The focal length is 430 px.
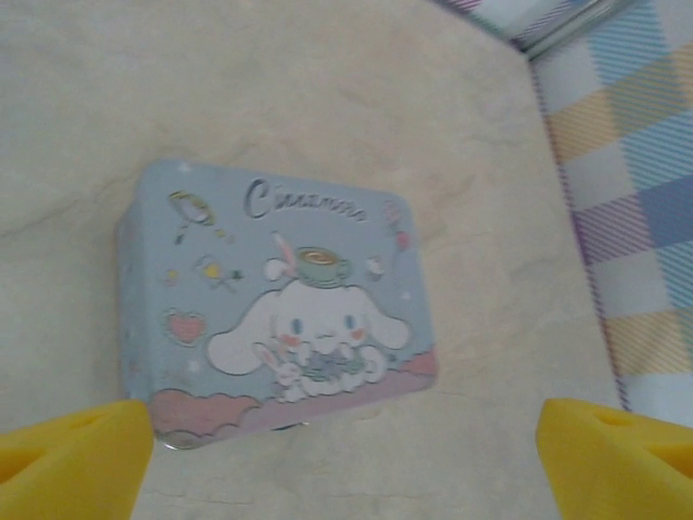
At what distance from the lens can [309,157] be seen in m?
0.35

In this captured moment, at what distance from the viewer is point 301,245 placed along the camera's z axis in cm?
23.1

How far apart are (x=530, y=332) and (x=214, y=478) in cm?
38.3

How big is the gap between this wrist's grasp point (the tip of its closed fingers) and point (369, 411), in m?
0.24

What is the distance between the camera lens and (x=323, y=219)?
0.24 meters

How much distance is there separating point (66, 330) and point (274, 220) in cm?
12.2

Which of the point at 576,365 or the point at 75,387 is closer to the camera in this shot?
the point at 75,387

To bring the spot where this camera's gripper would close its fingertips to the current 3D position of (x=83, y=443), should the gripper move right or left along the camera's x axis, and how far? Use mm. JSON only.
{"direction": "left", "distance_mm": 44}

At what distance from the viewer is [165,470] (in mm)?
230

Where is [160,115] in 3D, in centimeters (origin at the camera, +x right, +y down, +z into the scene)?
(-11.9, -9.7, 28.1)

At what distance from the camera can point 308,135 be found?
35.6 centimetres

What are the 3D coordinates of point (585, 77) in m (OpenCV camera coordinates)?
(0.397, -0.298, 0.682)

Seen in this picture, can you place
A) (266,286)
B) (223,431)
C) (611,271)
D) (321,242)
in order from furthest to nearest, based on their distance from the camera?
(611,271)
(321,242)
(266,286)
(223,431)

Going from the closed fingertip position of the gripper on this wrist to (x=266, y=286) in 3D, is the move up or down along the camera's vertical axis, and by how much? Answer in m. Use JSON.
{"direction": "up", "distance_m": 0.023}

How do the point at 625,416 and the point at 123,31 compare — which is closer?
the point at 625,416

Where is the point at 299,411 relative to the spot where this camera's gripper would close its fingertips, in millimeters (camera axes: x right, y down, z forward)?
(-21, 37, 113)

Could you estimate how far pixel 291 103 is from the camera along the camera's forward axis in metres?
0.35

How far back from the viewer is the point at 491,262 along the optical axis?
18.70 inches

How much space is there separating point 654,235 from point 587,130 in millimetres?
196

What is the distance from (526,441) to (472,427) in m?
0.09

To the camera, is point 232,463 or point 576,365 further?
point 576,365

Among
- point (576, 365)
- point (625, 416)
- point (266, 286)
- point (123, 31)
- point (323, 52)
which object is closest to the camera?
point (625, 416)

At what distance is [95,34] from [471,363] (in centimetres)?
40.0

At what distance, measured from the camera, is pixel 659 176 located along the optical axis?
60.4cm

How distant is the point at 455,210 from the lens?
45.9 centimetres

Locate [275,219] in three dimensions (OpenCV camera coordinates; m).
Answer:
(-0.034, -0.022, 0.224)

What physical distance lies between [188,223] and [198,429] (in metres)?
0.09
